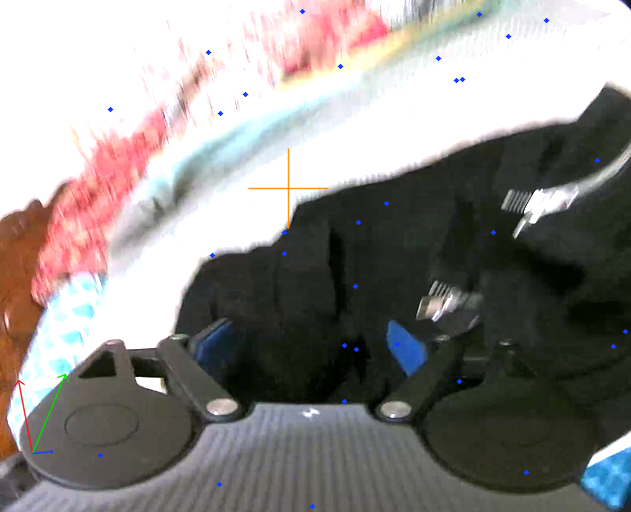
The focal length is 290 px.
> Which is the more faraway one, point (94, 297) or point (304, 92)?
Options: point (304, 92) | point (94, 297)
point (94, 297)
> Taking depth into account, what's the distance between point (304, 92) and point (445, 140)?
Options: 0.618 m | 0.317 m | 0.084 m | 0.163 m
0.317 m
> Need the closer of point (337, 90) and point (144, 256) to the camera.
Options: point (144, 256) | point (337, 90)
point (337, 90)
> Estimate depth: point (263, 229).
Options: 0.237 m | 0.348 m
0.348 m
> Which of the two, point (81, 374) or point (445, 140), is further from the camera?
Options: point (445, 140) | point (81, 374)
point (445, 140)
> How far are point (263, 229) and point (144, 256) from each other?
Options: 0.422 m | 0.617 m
0.422 m
